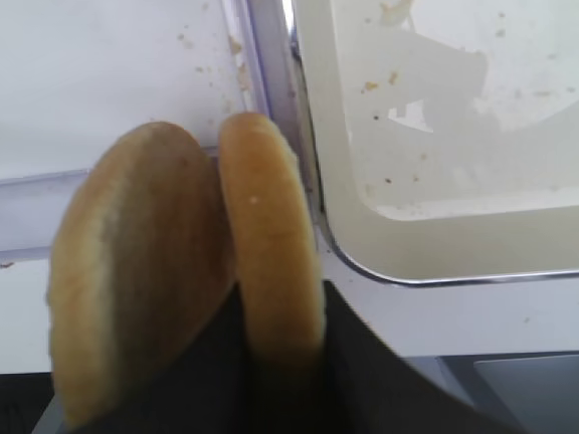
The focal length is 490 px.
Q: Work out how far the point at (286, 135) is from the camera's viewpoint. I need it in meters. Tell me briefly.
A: Along the camera's viewing axis, the point at (286, 135) is 0.166 m out.
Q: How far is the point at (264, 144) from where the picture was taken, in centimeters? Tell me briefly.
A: In this image, the depth of the point at (264, 144) is roughly 9.8 cm.
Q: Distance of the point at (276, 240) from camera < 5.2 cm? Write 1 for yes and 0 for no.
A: 0
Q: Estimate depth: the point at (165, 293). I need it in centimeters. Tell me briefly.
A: The camera is separated from the point at (165, 293) by 11.7 cm.
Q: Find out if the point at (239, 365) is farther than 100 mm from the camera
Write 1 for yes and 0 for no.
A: 0
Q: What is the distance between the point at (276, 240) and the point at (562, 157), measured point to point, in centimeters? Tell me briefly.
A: Measured point to point, the point at (276, 240) and the point at (562, 157) are 11.7 cm apart.
